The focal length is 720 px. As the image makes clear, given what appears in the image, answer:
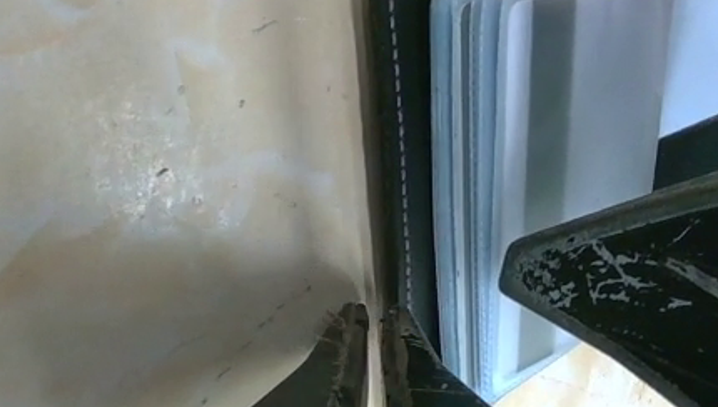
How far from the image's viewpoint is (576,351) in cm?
21.2

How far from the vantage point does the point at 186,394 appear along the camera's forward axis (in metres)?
0.130

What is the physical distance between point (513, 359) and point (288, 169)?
74 millimetres

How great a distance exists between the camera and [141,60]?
0.113 metres

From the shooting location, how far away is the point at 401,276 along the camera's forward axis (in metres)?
0.152

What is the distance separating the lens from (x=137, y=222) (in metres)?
0.118

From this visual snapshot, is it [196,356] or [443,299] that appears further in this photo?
[443,299]

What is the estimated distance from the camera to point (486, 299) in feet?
0.517

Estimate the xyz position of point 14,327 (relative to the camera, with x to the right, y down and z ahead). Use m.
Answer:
(-0.052, 0.019, 0.109)

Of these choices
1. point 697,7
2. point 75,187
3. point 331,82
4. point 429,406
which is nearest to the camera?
point 429,406

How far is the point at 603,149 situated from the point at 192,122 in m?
0.096

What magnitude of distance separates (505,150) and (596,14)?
0.120 feet

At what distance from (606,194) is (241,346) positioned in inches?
3.72

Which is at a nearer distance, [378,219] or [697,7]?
[378,219]

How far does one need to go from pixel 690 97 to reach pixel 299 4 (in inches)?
4.83

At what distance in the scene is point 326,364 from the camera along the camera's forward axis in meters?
0.106

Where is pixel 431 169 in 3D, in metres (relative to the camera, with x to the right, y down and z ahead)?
(0.015, -0.007, 0.150)

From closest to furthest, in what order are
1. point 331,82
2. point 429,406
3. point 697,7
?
point 429,406 < point 331,82 < point 697,7

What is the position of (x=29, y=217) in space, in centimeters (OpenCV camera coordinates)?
(-4.9, 0.2, 10.7)

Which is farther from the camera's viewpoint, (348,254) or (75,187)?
(348,254)

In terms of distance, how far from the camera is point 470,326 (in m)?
0.159

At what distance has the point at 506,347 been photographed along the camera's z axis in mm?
166

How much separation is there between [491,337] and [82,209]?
3.67 inches
